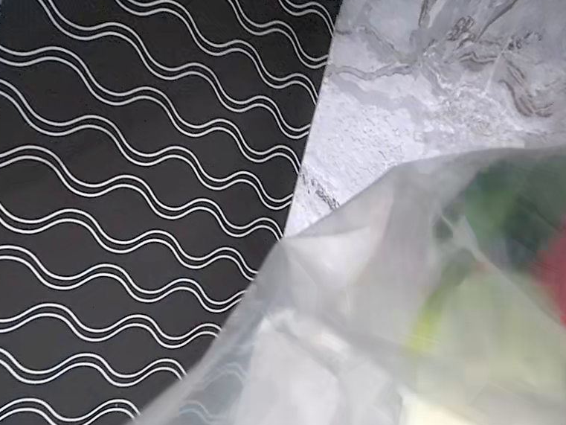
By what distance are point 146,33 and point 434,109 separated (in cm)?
28.6

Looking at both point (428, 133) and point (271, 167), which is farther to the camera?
point (271, 167)

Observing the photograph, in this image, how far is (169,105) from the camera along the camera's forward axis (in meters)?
0.524

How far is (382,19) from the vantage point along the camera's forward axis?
1.550 ft

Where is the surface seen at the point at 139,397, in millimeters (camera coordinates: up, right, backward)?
(-181, -145, -531)

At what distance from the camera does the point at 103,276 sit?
50.2 cm

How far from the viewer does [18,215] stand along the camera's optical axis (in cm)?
46.2

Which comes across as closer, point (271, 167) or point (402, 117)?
point (402, 117)

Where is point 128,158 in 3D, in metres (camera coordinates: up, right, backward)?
(0.047, -0.144, -0.507)

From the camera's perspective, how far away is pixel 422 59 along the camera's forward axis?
416 millimetres

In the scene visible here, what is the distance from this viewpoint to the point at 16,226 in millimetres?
461

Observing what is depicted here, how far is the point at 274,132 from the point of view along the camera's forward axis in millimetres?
592

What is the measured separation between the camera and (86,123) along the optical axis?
1.594 ft

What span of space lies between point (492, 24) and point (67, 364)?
46.2cm

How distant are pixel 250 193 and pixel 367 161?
0.584 ft

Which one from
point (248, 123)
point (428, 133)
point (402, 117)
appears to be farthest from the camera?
point (248, 123)

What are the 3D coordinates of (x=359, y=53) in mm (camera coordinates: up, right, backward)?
(144, 77, -490)

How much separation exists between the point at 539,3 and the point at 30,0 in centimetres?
40.5

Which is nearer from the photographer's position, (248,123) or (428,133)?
(428,133)

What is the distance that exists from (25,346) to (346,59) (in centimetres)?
39.0

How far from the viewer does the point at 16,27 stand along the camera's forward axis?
0.452m

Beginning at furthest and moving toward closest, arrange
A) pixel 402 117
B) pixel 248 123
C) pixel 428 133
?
pixel 248 123 > pixel 402 117 > pixel 428 133

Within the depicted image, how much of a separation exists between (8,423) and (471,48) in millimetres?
495
